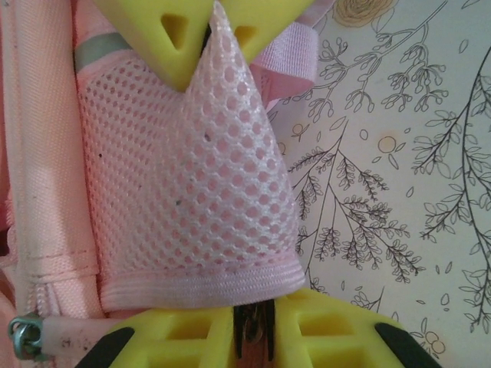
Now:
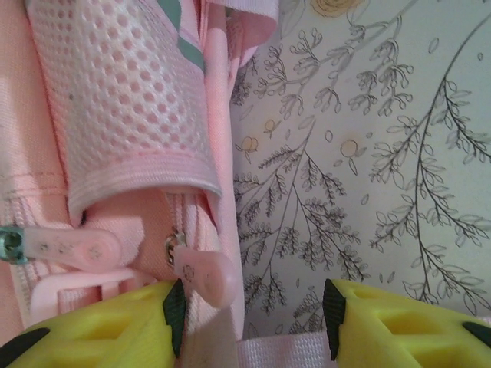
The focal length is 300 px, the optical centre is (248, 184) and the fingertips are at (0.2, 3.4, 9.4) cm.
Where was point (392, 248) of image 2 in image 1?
[446, 238]
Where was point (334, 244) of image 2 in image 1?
[381, 240]
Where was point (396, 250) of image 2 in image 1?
[450, 239]
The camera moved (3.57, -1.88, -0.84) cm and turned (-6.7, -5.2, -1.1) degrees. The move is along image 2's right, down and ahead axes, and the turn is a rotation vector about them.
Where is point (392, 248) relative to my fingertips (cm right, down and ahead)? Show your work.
In image 1: (446, 238)
Lens distortion: small
With the camera's turn undone = (446, 238) rotated by (6.7, 5.2, 1.1) degrees = (483, 209)
Disparity in x = 483 - 392 = 91 px
Pixels from centre = 483 - 248 = 235 px
Depth = (focal length · move right - pixels from centre · move ahead) / disparity = (300 · 3.57 - 235 · (-0.84)) / 91 = (1071 - (-197.4)) / 91 = 1268.4 / 91 = 13.9 cm
Right of the camera = (x - centre x) · depth / focal length = (392 - 248) · 13.9 / 300 = 6.7 cm
Down from the camera = (y - centre y) · depth / focal length = (248 - 184) · 13.9 / 300 = 3.0 cm
Offset = (right, down, depth) - fingertips = (6.7, 3.0, 13.9) - (0.2, 3.4, 9.4) = (6.5, -0.4, 4.5) cm
If I closed now, would that point be between the fingertips? no
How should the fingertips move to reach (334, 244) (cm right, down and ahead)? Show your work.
In image 1: (381, 240)
Lens distortion: small
With the camera's turn undone = (381, 240) rotated by (6.7, 5.2, 1.1) degrees = (412, 209)
Disparity in x = 412 - 334 = 78 px
Pixels from centre = 412 - 248 = 164 px
Depth = (focal length · move right - pixels from centre · move ahead) / disparity = (300 · 3.57 - 164 · (-0.84)) / 78 = (1071 - (-137.76)) / 78 = 1208.76 / 78 = 15.5 cm
Right of the camera = (x - centre x) · depth / focal length = (334 - 248) · 15.5 / 300 = 4.4 cm
Down from the camera = (y - centre y) · depth / focal length = (244 - 184) · 15.5 / 300 = 3.1 cm
Offset = (right, down, depth) - fingertips = (4.4, 3.1, 15.5) - (0.2, 3.4, 9.4) = (4.2, -0.3, 6.1) cm
If I closed now, would that point be between the fingertips? no
